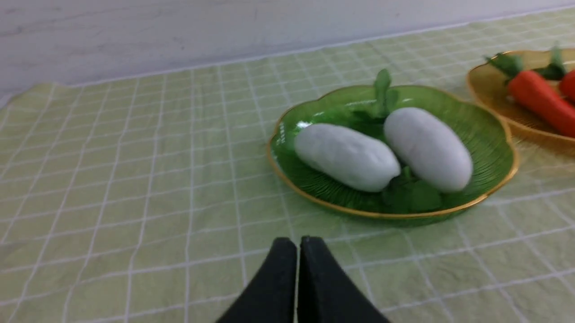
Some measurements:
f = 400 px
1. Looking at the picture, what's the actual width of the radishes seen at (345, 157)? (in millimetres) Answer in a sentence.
The true width of the radishes seen at (345, 157) is 53 millimetres.
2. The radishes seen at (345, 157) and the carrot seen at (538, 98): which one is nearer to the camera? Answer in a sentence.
Of the radishes seen at (345, 157) and the carrot seen at (538, 98), the lower depth value goes to the radishes.
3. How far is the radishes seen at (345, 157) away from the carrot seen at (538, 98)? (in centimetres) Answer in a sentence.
The 3D distance between the radishes seen at (345, 157) and the carrot seen at (538, 98) comes to 26.3 centimetres.
